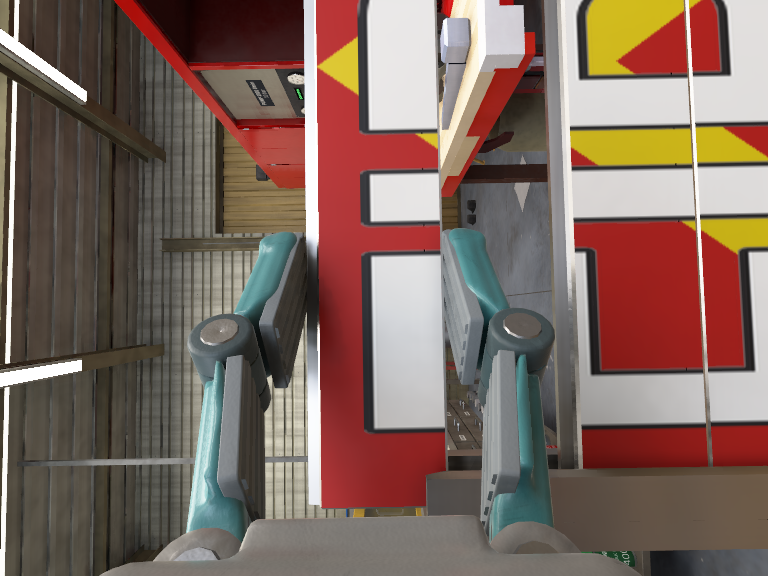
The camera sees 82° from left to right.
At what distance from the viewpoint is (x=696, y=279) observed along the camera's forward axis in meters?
0.139

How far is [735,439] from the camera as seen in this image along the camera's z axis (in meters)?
0.136

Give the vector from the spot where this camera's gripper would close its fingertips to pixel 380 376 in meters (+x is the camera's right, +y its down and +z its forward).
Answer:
(0.002, 0.028, 0.001)

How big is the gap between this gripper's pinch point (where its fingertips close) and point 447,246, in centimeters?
2.6

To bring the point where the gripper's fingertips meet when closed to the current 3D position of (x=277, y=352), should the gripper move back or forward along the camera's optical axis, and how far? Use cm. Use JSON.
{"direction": "back", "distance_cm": 2.5}

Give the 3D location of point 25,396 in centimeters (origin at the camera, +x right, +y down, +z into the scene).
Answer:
(-341.7, 103.4, 420.0)

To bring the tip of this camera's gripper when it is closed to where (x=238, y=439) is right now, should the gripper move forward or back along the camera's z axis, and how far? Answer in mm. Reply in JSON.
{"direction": "back", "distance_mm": 56}

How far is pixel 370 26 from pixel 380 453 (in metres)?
0.136

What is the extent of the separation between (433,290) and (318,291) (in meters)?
0.036

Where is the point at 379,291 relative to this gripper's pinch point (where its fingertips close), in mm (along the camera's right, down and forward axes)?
(2, 2, 2)

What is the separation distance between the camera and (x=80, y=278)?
496.9cm

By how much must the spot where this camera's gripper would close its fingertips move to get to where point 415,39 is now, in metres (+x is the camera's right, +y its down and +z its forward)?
(0.013, -0.080, 0.006)

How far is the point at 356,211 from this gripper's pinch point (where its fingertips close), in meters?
0.025

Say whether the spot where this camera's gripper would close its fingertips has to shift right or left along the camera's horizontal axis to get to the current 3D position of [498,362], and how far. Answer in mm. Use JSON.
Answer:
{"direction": "right", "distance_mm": 28}

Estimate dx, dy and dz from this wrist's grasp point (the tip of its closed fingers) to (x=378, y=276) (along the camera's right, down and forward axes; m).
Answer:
(0.001, -0.003, 0.002)

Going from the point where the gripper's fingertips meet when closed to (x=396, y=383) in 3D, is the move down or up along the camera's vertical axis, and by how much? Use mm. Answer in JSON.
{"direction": "down", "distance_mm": 30}

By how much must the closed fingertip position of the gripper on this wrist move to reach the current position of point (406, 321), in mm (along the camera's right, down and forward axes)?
(10, 11, 2)

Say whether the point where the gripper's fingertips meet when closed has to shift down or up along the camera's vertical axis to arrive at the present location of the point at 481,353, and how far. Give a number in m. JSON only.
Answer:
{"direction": "down", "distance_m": 0.018}

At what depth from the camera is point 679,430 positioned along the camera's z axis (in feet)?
0.447
